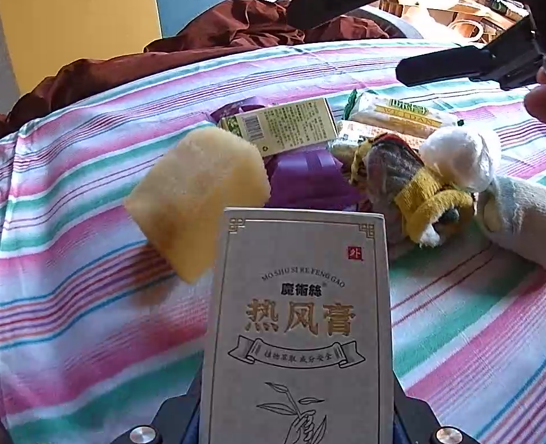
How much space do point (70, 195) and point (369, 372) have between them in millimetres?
239

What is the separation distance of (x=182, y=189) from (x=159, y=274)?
0.171 ft

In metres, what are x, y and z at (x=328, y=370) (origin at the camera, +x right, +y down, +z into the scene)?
(0.014, 0.038, 0.084)

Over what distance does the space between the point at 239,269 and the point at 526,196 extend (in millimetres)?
188

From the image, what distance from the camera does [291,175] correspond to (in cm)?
19.2

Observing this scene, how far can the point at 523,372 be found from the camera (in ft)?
0.453

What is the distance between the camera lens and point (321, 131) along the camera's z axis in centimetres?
22.1

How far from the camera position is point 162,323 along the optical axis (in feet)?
0.530

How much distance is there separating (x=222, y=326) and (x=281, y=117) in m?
0.155

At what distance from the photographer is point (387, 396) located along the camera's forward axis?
8.0 centimetres

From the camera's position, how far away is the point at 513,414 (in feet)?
0.403

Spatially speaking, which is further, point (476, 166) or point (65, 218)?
point (65, 218)

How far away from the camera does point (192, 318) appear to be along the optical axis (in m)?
0.164

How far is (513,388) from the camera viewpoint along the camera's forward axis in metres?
0.133

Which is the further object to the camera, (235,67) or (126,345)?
(235,67)

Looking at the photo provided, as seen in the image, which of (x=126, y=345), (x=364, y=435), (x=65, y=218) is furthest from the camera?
(x=65, y=218)

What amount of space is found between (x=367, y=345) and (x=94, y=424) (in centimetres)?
13.0

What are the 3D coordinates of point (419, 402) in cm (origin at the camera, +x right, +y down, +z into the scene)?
(4.0, 4.8, 8.0)

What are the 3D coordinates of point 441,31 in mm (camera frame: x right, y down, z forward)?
(529, -649, 940)

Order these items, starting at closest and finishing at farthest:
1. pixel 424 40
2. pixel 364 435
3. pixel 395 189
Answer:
pixel 364 435 → pixel 395 189 → pixel 424 40

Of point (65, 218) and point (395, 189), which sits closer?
point (395, 189)

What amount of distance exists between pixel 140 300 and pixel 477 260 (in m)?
0.198

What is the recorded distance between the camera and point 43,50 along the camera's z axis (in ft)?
2.117
